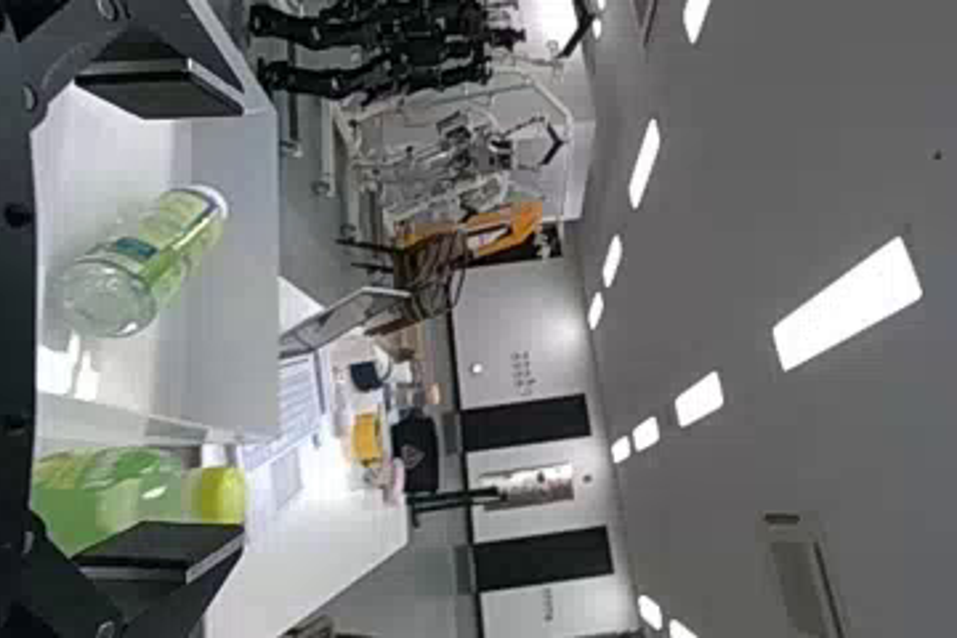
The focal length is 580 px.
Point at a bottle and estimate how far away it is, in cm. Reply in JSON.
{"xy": [120, 283], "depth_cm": 37.9}
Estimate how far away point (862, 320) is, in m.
2.517
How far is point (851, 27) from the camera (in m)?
2.388
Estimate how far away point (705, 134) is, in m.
3.957
